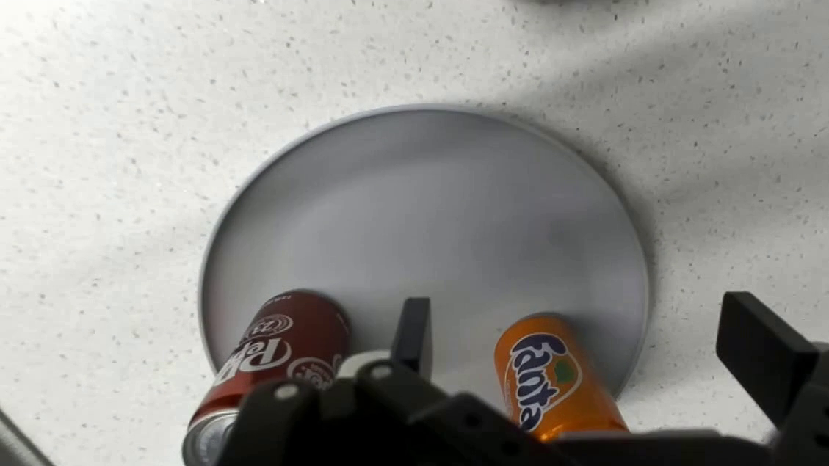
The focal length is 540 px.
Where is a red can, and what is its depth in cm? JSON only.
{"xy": [295, 340], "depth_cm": 27.2}
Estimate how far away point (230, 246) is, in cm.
29.3
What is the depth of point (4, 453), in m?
0.35
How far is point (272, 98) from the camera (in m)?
0.27
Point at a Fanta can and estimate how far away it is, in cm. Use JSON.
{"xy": [559, 402], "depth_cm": 26.3}
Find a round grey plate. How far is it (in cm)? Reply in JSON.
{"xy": [422, 202], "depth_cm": 30.1}
